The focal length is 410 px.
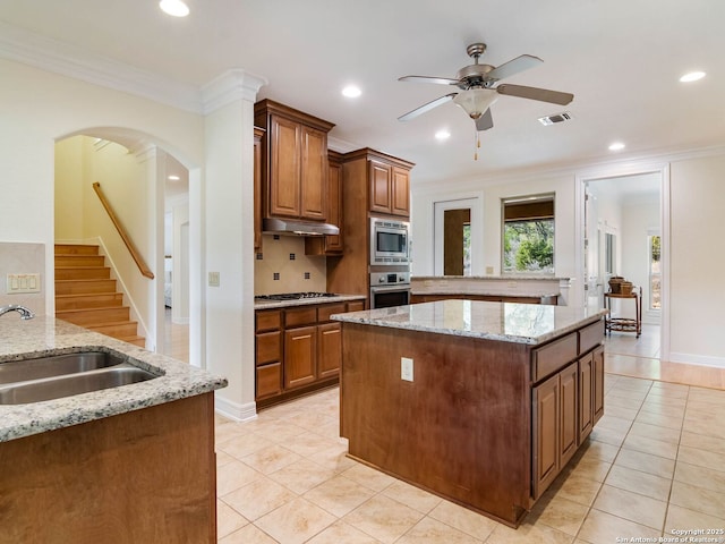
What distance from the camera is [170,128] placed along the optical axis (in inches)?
126

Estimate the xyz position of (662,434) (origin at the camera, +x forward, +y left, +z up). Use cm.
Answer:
(285, -210, -114)

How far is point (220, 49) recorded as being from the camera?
2.66m

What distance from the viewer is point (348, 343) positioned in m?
2.46

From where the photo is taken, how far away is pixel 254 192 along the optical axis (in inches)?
131

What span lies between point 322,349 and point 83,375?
2580mm

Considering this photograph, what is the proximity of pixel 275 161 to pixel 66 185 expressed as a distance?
4.17 m

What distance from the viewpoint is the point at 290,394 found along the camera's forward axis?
141 inches

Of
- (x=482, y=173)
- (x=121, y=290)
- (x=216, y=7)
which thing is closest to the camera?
(x=216, y=7)

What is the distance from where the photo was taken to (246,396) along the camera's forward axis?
3158 mm

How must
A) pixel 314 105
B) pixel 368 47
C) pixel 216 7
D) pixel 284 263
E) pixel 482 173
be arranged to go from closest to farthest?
pixel 216 7 < pixel 368 47 < pixel 314 105 < pixel 284 263 < pixel 482 173

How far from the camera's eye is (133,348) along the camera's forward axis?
1.45 m

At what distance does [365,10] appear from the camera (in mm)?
2229

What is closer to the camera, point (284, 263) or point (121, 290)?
point (284, 263)

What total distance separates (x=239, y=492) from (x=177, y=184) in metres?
6.31

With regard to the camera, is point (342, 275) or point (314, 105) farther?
point (342, 275)

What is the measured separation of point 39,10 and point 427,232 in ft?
18.2

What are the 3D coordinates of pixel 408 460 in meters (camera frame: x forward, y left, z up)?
(2.22, -0.25, -1.03)

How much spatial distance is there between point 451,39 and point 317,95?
1245mm

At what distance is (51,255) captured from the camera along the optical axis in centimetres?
266

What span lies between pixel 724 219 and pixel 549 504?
4.50 meters

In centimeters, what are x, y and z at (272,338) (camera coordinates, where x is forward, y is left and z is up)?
(334, 74, -54)

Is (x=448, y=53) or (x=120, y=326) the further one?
(x=120, y=326)
